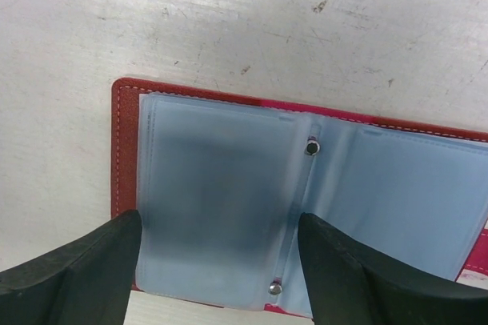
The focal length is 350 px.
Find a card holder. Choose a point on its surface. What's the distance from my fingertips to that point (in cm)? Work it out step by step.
Where the fingertips would meet: at (218, 217), depth: about 14.9 cm
Card holder: at (401, 186), depth: about 13.8 cm
Forward = object depth - fingertip depth = 13.8 - 14.9 = -1.1 cm
Right of the fingertips: about 7.3 cm
Down from the fingertips: about -1.3 cm
Distance = sqrt(forward^2 + right^2 + down^2) = sqrt((-1.1)^2 + 7.3^2 + (-1.3)^2) = 7.5 cm
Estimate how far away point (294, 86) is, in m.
0.133
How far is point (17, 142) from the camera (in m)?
0.151
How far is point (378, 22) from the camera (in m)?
0.122
